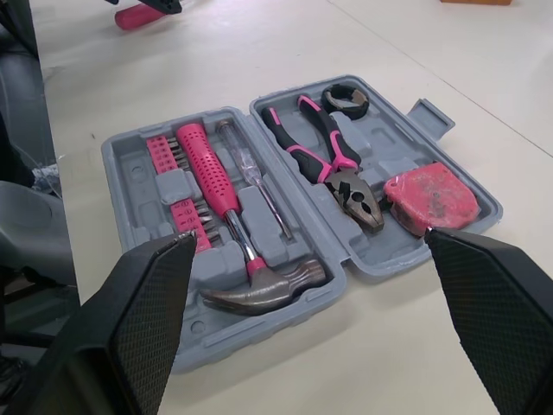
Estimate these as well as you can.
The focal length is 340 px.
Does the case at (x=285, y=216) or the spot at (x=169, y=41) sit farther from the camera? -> The farther one is the spot at (x=169, y=41).
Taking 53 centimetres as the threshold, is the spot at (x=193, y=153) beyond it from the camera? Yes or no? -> No.
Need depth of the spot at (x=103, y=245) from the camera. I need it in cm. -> The spot at (x=103, y=245) sits about 24.1 centimetres away.
